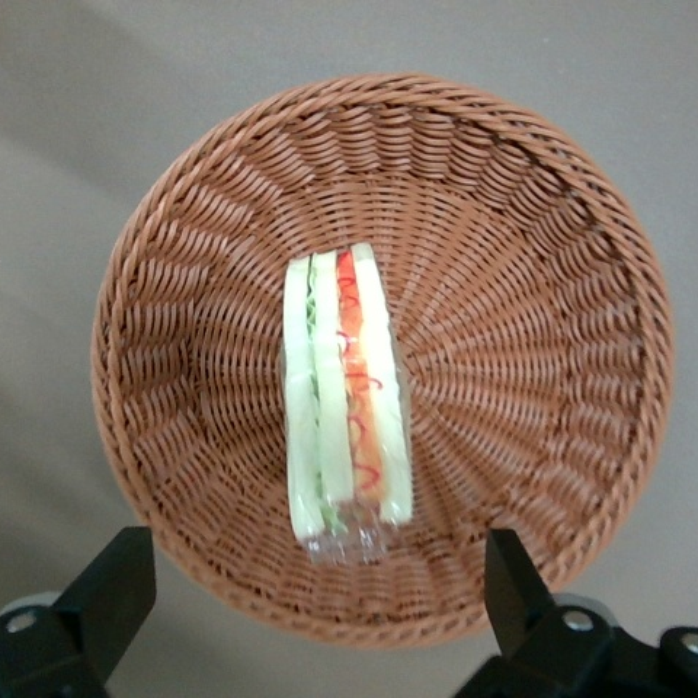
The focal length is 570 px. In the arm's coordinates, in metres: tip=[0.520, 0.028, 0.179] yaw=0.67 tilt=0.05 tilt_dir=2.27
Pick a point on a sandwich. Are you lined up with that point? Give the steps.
Sandwich: pixel (345, 400)
Going straight down, the gripper lands at: (334, 472)
Gap right in the image ≈ 0.004 m
Gap up in the image ≈ 0.024 m
Image right, in the arm's axes = (cos(yaw), sin(yaw)) = (cos(0.67), sin(0.67)) = (0.784, 0.621)
Image up, in the arm's axes = (-sin(yaw), cos(yaw)) = (-0.621, 0.784)
Move = gap right × image right + gap up × image up = 0.004 × (0.784, 0.621) + 0.024 × (-0.621, 0.784) = (-0.012, 0.021) m
New position = tip + move = (0.520, 0.028) + (-0.012, 0.021) = (0.508, 0.049) m
Distance to move = √((-0.012)² + 0.021²) = 0.024 m
Lined up (within 0.02 m)? 0.024 ≥ 0.02, so no
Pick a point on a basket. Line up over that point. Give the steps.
Basket: pixel (537, 262)
Going straight down, the gripper lands at: (334, 472)
Gap right in the image ≈ 0.110 m
Gap up in the image ≈ 0.085 m
Image right, in the arm's axes = (cos(yaw), sin(yaw)) = (cos(0.67), sin(0.67)) = (0.784, 0.621)
Image up, in the arm's axes = (-sin(yaw), cos(yaw)) = (-0.621, 0.784)
Move = gap right × image right + gap up × image up = 0.110 × (0.784, 0.621) + 0.085 × (-0.621, 0.784) = (0.033, 0.135) m
New position = tip + move = (0.520, 0.028) + (0.033, 0.135) = (0.553, 0.163) m
Distance to move = √(0.033² + 0.135²) = 0.139 m
Lined up before moving (within 0.02 m)? 0.139 ≥ 0.02, so no
